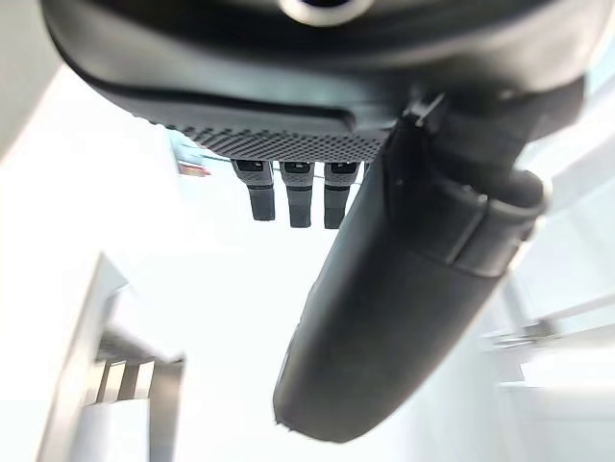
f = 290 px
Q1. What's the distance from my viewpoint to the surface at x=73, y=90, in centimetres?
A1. 13.9cm

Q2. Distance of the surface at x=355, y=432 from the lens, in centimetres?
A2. 8.0cm

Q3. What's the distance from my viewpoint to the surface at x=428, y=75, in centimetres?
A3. 4.2cm

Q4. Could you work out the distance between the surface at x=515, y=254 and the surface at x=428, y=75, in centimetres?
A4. 3.3cm

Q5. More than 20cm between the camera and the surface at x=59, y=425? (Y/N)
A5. N

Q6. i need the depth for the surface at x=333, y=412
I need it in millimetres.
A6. 76mm

